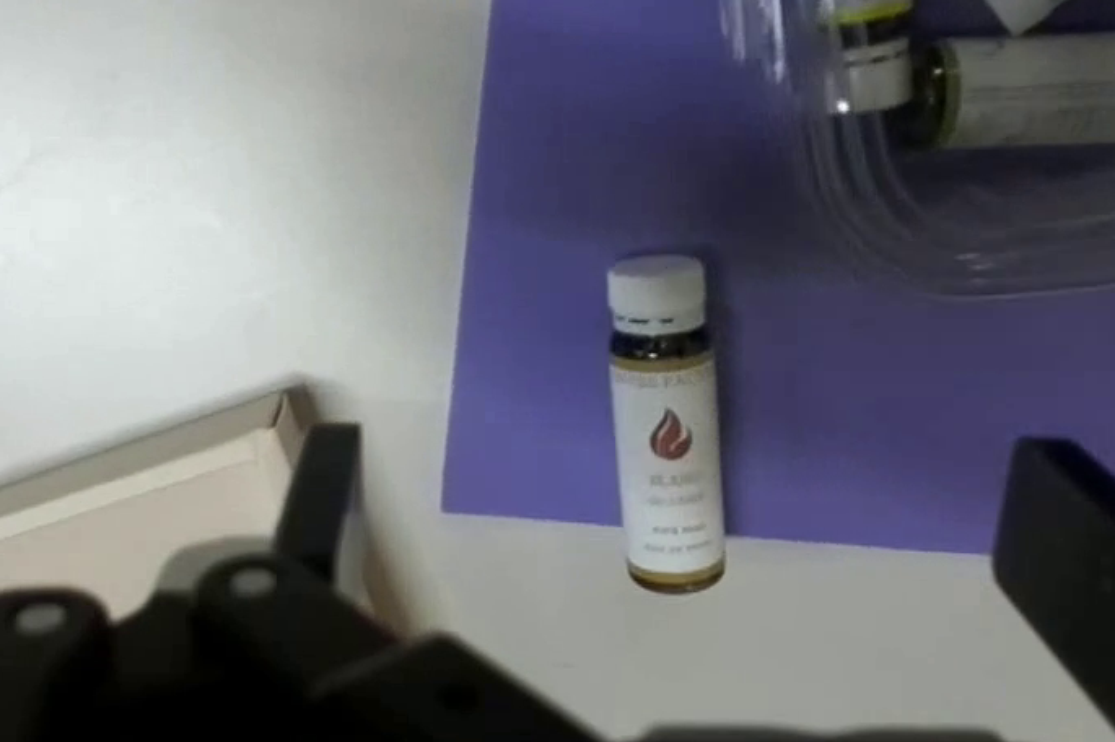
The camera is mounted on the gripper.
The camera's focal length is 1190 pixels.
How long is the small white-labelled bottle at x=664, y=378 physically (centimeters)? Roughly is fine. Spell it out.
Answer:
eight centimetres
What's the camera depth reading for the small white-labelled bottle at x=664, y=378 (centimeters)? Roughly is fine. Spell it out.
Answer:
twenty-seven centimetres
Let me know whether the small white-labelled bottle at x=664, y=378 exceeds 1 centimetre in width. Return a boolean.
Answer:
true
